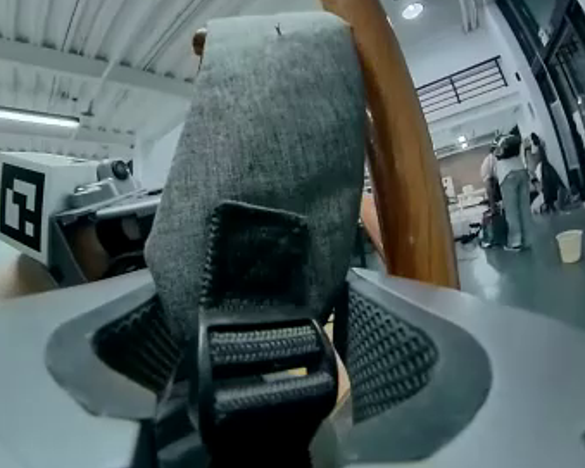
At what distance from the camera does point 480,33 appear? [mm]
3687 millimeters

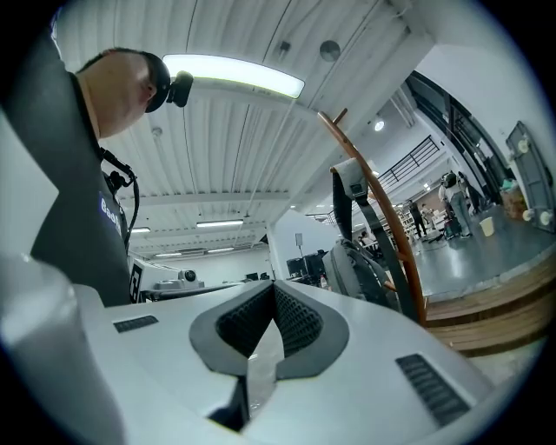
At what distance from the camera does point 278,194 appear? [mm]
3229 millimeters

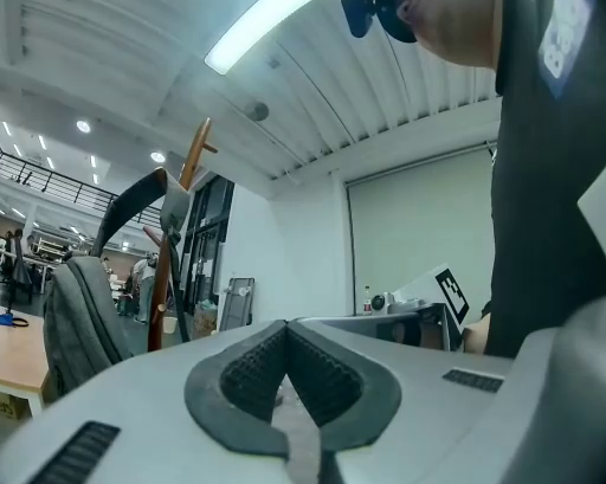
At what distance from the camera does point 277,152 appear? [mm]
2102 millimeters

